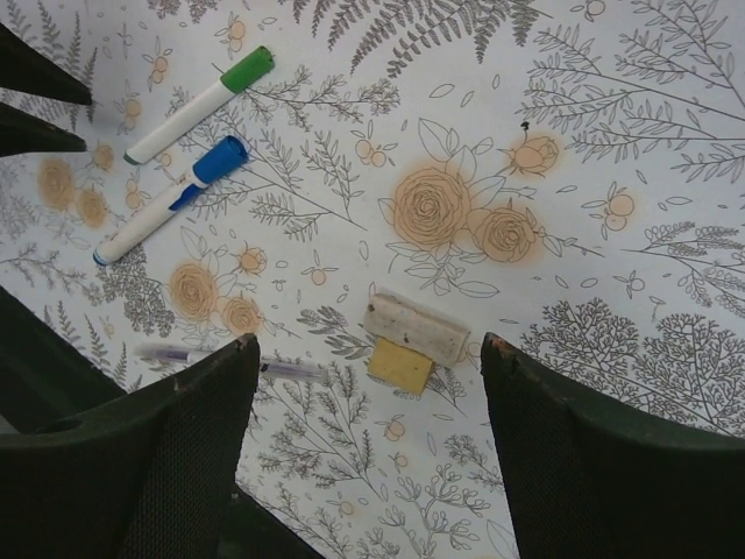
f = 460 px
What's the span of the small tan block at (x=399, y=366) along its longest direction? (Unit: mm) Format: JSON
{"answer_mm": 32}

Am I right that the small tan block at (x=399, y=366) is wider than 10 mm? Format: JSON
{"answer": true}

I'd like to know the distance between the small tan block at (x=399, y=366) and the blue-capped marker at (x=228, y=154). (Unit: mm) Format: JSON
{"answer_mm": 154}

